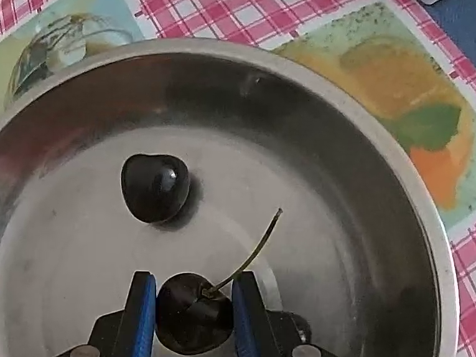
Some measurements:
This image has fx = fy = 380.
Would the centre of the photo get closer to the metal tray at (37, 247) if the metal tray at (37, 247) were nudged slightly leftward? No.
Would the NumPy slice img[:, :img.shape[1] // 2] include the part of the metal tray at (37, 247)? Yes.
